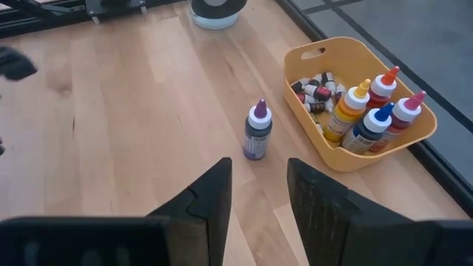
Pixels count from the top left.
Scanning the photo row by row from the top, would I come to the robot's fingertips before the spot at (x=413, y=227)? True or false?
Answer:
true
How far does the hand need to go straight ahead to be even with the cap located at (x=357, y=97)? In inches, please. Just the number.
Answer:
8.1
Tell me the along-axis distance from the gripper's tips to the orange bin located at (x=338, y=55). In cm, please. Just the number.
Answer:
34.3
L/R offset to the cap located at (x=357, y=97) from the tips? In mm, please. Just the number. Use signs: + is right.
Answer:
144
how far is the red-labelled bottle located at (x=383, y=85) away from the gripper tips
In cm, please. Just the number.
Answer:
29.4
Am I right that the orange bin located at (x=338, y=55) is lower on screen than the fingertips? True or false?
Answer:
false
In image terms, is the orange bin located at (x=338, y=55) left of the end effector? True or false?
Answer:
false
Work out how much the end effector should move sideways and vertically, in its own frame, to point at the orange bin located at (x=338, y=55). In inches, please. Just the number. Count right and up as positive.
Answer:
[6.6, 1.4]
